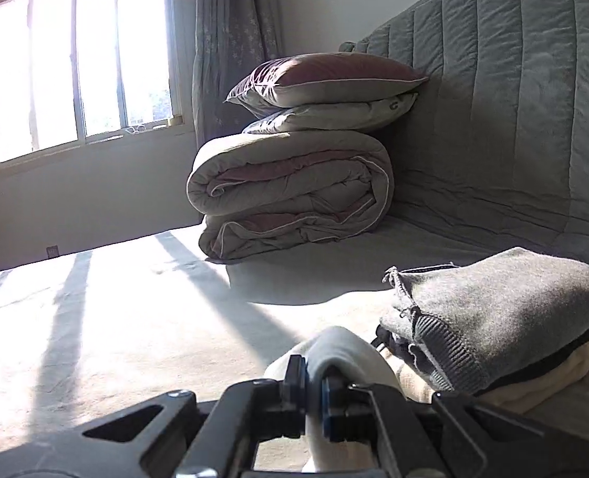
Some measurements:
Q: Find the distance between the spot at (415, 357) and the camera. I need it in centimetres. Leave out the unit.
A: 29.2
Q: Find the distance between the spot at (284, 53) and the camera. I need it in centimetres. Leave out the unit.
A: 230.9
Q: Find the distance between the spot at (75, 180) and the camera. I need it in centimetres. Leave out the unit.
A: 216.1
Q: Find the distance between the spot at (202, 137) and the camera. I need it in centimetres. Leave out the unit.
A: 217.4
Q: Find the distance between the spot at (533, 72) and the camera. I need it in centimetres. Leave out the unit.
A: 59.6
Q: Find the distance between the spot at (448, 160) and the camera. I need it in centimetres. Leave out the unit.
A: 85.1
